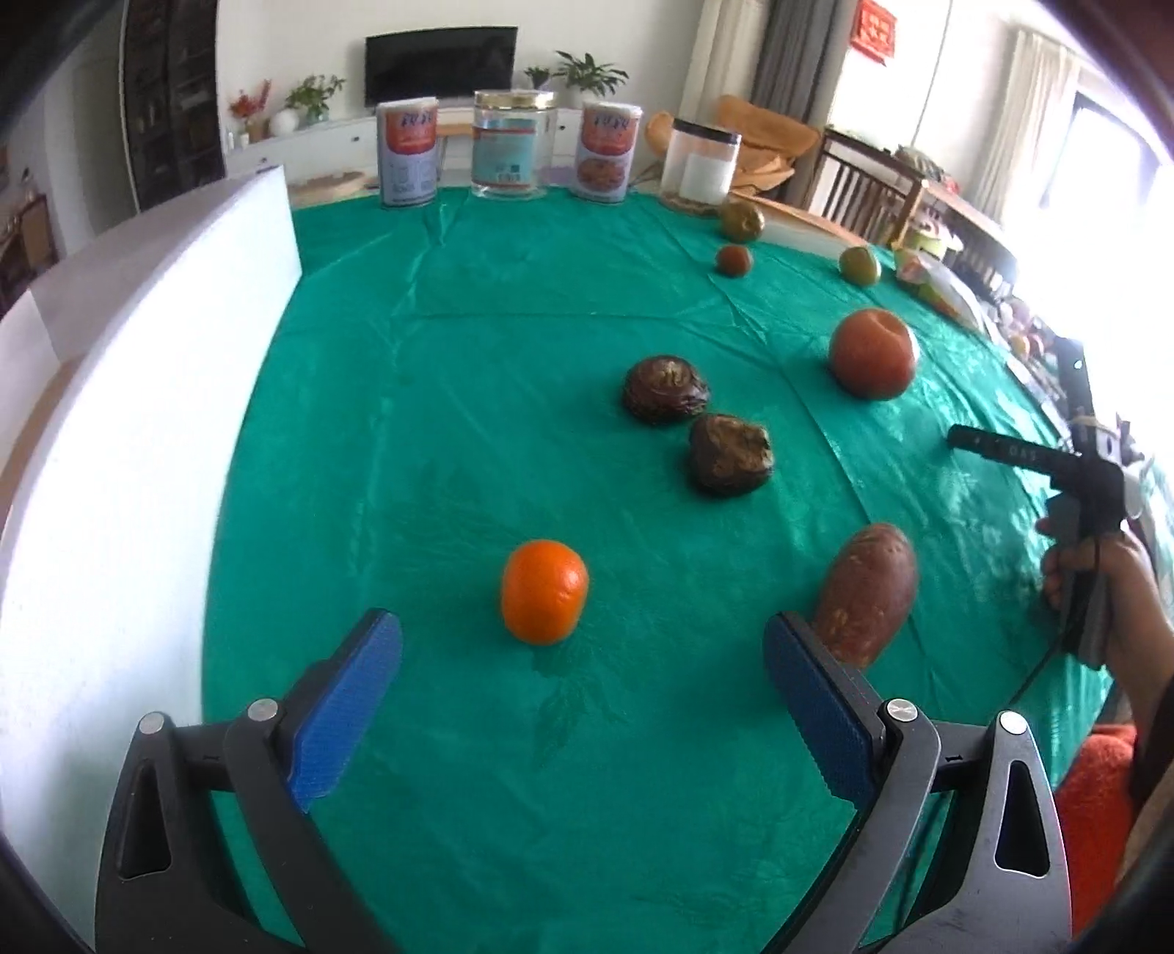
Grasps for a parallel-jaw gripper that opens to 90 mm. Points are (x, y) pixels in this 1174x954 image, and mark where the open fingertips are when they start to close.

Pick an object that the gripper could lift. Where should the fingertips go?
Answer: [[472, 594], [610, 613]]

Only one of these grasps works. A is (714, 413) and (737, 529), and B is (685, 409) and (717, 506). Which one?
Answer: A

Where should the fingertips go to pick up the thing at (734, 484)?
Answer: [[674, 468], [773, 476]]

